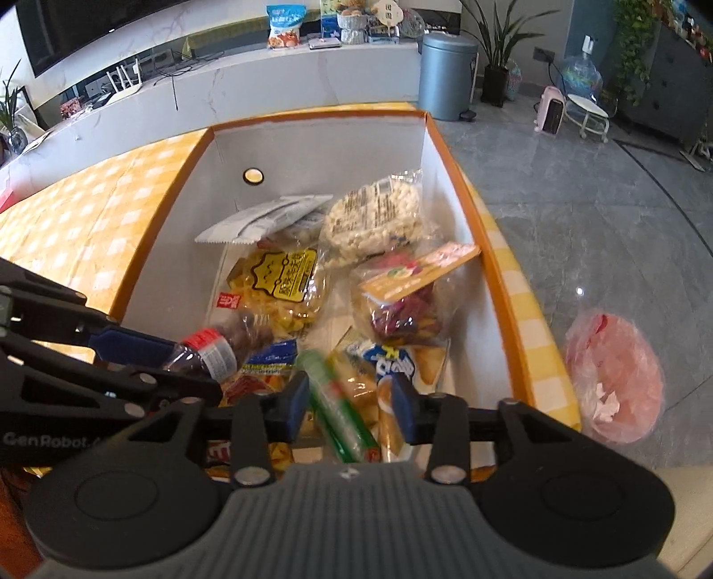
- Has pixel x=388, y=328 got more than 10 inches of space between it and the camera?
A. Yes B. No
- B. No
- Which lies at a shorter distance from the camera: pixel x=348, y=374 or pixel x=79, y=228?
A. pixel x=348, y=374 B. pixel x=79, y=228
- A. pixel x=348, y=374
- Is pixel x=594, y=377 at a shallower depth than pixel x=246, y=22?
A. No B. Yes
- B. Yes
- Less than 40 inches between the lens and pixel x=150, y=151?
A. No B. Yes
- B. Yes
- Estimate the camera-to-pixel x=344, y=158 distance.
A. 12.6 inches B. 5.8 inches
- A. 12.6 inches
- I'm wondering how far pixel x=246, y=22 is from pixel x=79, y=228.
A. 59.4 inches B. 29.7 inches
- A. 59.4 inches
